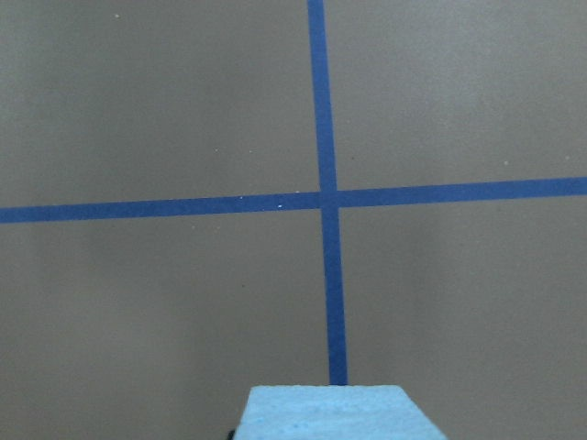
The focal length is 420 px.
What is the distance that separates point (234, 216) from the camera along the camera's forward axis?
250 mm

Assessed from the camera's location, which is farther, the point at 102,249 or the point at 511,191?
the point at 102,249

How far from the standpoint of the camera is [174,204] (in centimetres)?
25.6

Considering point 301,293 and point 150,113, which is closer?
point 301,293

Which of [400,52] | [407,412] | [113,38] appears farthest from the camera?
[113,38]

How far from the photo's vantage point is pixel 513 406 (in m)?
0.22

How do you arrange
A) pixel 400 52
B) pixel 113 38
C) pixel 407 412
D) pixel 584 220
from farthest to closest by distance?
pixel 113 38
pixel 400 52
pixel 584 220
pixel 407 412

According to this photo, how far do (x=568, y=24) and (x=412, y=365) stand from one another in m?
0.21

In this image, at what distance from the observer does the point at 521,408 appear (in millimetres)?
219

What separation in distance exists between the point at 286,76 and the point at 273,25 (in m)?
0.04

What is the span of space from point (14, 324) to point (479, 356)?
272 mm

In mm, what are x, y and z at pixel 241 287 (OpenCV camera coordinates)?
(-30, 40, 244)

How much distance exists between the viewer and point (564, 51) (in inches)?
9.42

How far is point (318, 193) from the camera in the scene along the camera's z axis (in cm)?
24.6

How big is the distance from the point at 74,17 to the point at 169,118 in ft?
0.33

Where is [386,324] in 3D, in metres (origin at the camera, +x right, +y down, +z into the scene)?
(0.051, 0.058, 0.232)

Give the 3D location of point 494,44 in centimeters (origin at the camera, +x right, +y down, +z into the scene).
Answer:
(11.7, -10.1, 24.5)

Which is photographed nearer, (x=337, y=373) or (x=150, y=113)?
(x=337, y=373)

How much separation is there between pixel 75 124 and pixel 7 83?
5.9 centimetres

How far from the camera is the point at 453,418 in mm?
222

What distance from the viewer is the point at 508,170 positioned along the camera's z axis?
23.5 centimetres

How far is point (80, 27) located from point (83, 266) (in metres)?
0.16

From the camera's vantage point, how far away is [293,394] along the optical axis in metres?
0.13
